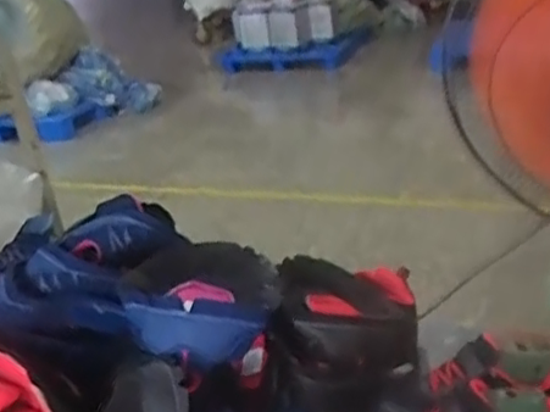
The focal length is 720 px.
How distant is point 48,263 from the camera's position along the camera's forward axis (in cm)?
82.1

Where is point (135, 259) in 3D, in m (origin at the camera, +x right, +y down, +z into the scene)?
(-0.162, 0.063, 0.859)

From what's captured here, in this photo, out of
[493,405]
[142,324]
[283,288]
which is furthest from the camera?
[283,288]

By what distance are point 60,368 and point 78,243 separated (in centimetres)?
14.6

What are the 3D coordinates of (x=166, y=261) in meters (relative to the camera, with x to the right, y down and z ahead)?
(-0.128, 0.066, 0.864)

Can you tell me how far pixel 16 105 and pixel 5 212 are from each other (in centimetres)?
19.7

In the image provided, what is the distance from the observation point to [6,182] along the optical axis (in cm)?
117.1

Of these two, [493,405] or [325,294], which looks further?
[325,294]

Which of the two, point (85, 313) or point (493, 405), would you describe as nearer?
point (493, 405)

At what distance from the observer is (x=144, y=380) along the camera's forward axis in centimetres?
70.8

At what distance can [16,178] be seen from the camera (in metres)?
1.180

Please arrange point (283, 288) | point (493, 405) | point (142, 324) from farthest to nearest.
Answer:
point (283, 288) > point (142, 324) > point (493, 405)

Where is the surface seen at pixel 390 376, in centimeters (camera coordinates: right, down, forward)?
(12.6, 18.5, 77.5)

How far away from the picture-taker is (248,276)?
0.851 metres

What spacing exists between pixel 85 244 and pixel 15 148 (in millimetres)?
455

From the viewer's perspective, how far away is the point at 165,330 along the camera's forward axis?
737 mm

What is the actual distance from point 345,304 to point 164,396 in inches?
10.20

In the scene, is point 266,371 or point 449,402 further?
point 266,371

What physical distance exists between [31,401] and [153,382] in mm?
133

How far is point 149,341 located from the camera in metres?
0.745

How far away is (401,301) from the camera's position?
86.8cm

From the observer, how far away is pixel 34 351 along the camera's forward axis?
808 mm

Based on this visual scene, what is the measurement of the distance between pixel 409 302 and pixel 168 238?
0.987ft
